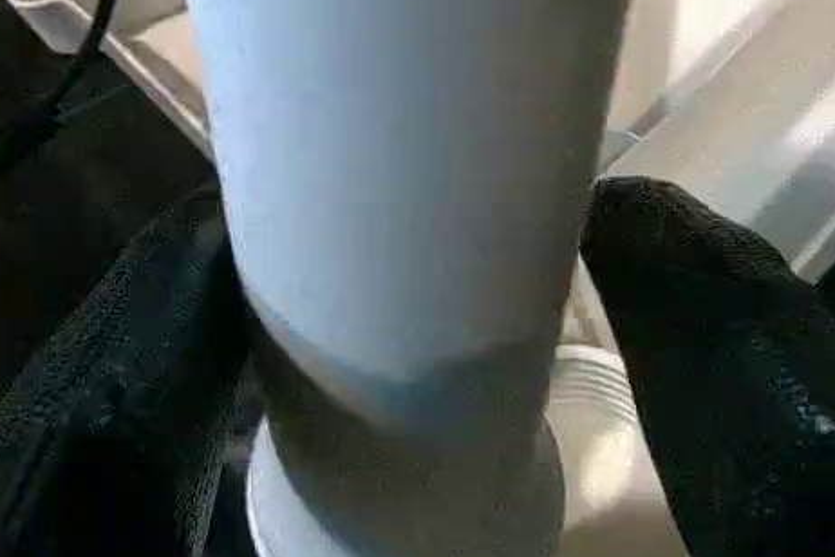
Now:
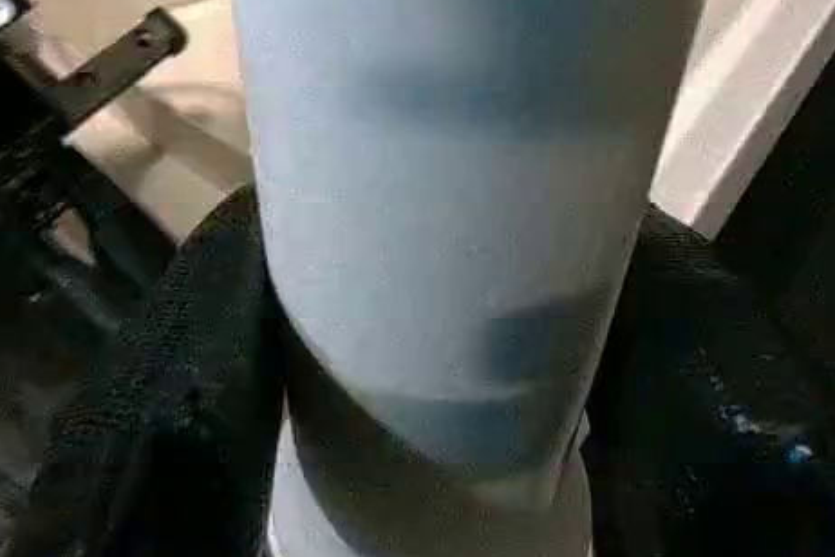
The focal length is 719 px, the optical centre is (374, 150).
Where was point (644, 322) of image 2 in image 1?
on the gripper
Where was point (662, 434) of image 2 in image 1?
on the gripper
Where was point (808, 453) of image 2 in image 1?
on the gripper
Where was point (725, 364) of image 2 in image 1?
on the gripper
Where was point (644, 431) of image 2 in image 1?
on the gripper
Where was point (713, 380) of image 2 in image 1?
on the gripper
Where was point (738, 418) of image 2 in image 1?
on the gripper
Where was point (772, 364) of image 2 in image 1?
on the gripper
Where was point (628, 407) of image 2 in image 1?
on the gripper
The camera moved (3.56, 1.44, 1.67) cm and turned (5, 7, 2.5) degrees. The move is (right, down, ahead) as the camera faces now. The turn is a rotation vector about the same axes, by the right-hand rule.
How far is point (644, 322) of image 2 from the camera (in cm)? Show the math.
Same point in image 1: it moves with the camera, so can't triangulate
Depth by eye ~ 7.0 cm
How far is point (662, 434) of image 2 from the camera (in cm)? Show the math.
Same point in image 1: it moves with the camera, so can't triangulate
Depth by eye ~ 6.7 cm
